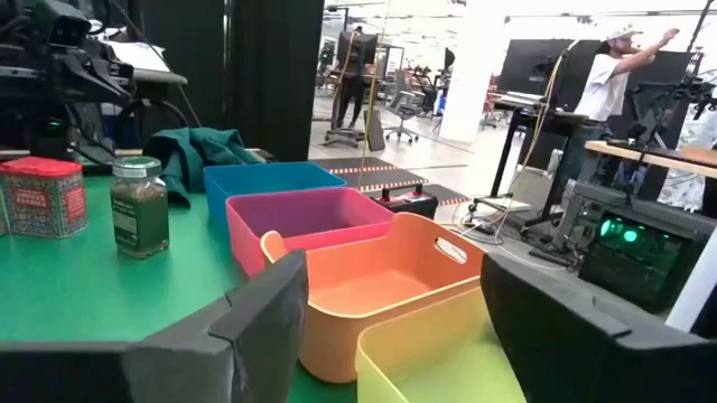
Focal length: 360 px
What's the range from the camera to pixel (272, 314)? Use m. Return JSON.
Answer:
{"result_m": 0.073}
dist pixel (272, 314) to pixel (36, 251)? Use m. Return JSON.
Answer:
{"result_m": 0.449}
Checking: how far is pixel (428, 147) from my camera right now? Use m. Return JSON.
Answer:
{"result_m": 5.755}
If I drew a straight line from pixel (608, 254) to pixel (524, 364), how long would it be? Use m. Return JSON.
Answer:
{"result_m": 2.823}
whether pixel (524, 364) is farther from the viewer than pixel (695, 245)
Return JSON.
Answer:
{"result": false}
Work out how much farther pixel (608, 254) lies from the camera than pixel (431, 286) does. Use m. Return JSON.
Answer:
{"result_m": 1.992}
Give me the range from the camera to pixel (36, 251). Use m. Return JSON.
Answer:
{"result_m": 0.378}
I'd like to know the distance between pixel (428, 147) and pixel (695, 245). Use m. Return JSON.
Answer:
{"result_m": 3.985}
